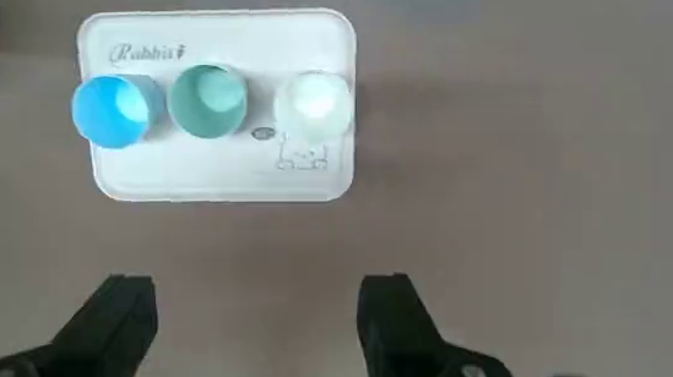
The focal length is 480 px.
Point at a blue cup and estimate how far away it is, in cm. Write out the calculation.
Position in the image: (118, 108)
Edges: (117, 75), (117, 148)
Span in the image = 148 - 75 = 73 px
Actual span ≈ 7.8 cm
Distance from the camera = focal length × actual span / span in the image = 480 × 7.8 / 73 = 51.3 cm
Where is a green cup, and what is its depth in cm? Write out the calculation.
Position in the image: (207, 98)
Edges: (207, 65), (207, 137)
Span in the image = 137 - 65 = 72 px
Actual span ≈ 8.2 cm
Distance from the camera = focal length × actual span / span in the image = 480 × 8.2 / 72 = 54.7 cm
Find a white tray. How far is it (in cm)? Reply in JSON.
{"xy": [270, 45], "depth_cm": 53.1}
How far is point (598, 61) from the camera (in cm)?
52.7
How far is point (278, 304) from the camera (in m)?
0.61
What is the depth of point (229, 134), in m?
0.56
